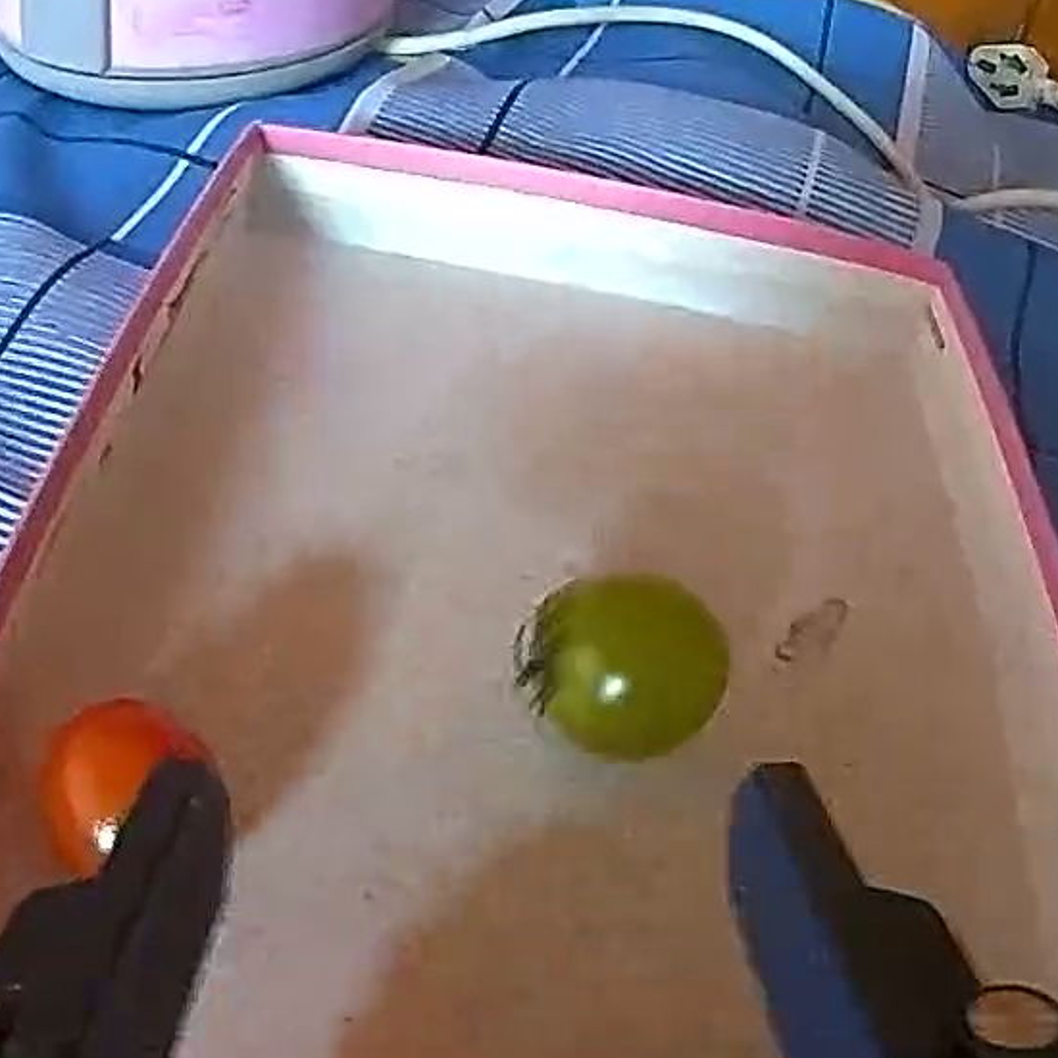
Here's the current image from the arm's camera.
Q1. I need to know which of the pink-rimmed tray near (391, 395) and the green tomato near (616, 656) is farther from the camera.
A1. pink-rimmed tray

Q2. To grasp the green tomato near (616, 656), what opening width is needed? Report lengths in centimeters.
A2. 3.4

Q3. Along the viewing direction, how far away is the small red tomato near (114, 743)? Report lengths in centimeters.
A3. 15.7

